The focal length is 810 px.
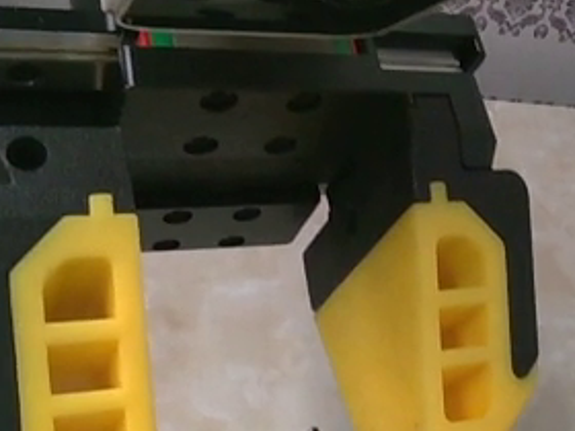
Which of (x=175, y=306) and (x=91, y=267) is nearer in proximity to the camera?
(x=91, y=267)

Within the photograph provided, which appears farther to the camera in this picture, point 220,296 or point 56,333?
point 220,296

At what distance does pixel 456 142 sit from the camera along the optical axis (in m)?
0.152

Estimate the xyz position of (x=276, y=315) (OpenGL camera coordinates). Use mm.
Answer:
(-6, -55, -452)

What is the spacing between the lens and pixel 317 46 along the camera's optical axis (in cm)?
14.6

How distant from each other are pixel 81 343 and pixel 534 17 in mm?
676

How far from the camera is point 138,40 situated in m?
0.136

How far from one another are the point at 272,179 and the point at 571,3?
0.623 metres

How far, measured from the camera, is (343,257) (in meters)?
0.177

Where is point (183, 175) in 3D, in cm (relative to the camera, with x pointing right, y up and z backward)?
(-2.1, 0.8, -16.6)

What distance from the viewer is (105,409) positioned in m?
0.124

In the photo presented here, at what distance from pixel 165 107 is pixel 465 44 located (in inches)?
2.59

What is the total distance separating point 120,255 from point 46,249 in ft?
0.036

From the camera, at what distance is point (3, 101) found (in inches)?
5.76

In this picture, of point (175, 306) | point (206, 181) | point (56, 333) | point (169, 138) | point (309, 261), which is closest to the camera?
point (56, 333)

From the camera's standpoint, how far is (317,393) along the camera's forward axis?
41.3 cm

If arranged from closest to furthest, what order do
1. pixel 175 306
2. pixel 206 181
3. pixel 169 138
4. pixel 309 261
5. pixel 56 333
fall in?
pixel 56 333 → pixel 169 138 → pixel 206 181 → pixel 309 261 → pixel 175 306

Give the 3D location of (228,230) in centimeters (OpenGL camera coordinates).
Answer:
(-1.3, -0.3, -18.7)

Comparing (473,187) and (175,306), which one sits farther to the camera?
(175,306)

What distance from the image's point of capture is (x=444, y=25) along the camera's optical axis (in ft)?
0.532

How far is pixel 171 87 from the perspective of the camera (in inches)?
5.22

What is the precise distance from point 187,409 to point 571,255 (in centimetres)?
28.5

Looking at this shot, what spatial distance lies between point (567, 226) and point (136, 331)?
1.597 feet
